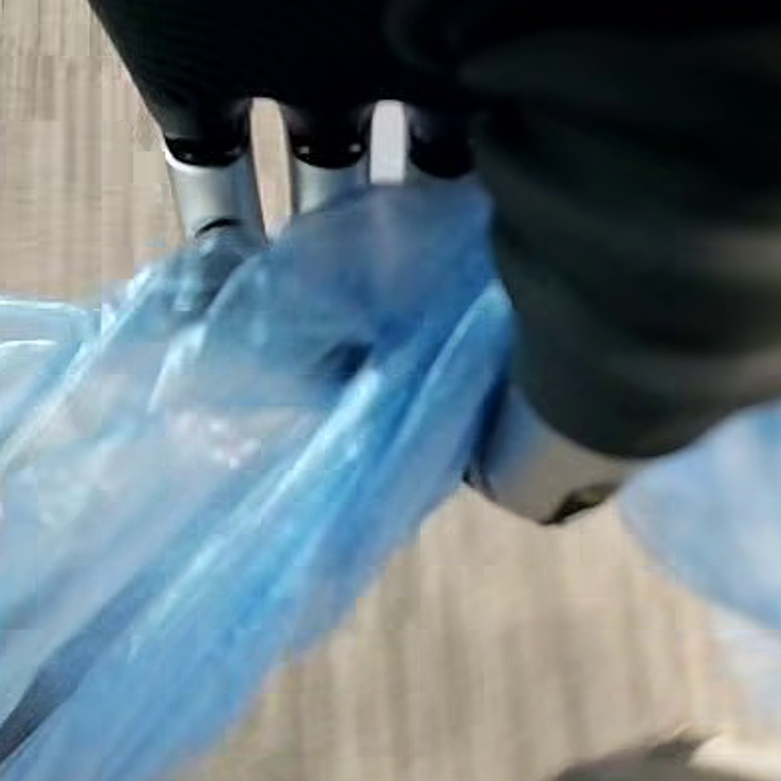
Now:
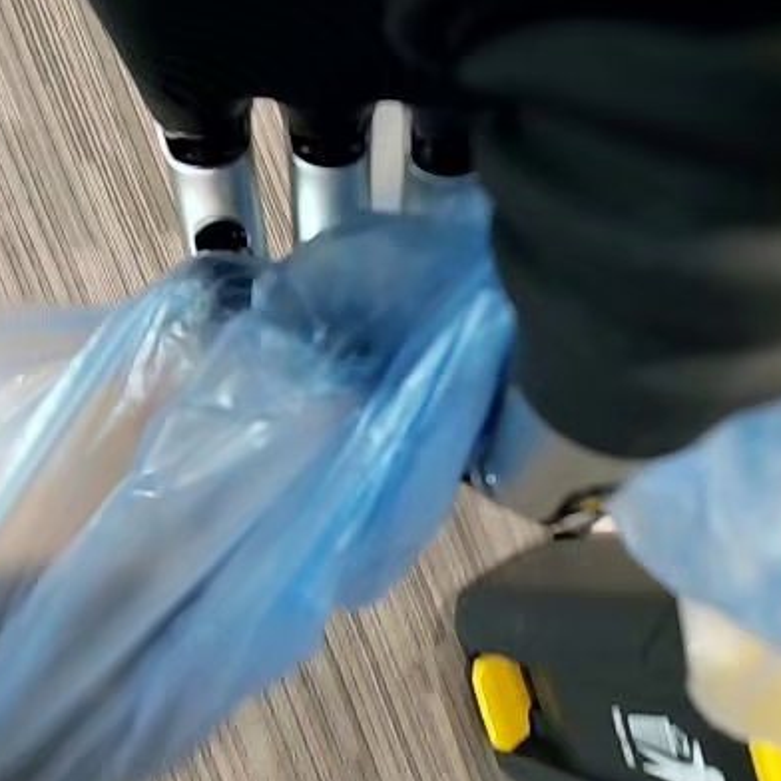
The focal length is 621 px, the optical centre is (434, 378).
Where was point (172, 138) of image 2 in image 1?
on the gripper
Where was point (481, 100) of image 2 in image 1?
on the gripper
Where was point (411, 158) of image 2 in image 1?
on the gripper
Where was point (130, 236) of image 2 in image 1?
hidden
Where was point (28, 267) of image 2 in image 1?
hidden
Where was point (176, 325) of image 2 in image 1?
moved
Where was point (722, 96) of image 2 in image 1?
on the gripper
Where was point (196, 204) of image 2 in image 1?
on the gripper
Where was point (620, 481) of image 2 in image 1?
on the gripper
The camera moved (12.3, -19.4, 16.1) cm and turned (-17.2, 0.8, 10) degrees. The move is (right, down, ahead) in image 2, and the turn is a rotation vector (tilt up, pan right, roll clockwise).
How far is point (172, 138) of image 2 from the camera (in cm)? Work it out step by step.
Match in image 1: it moves with the camera, so can't triangulate
Depth ≈ 11.9 cm
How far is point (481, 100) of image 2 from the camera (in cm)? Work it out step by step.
Match in image 1: it moves with the camera, so can't triangulate
Depth ≈ 6.3 cm
